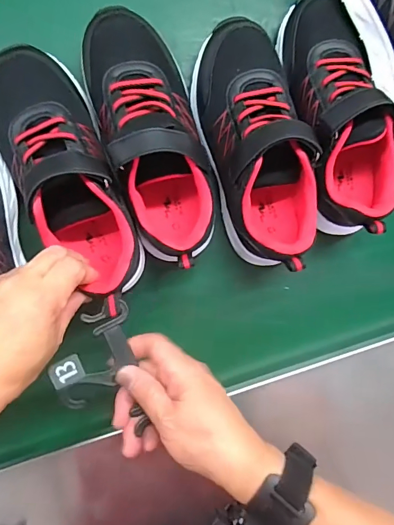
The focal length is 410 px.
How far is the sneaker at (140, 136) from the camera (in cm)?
34.4
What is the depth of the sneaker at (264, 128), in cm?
34.8
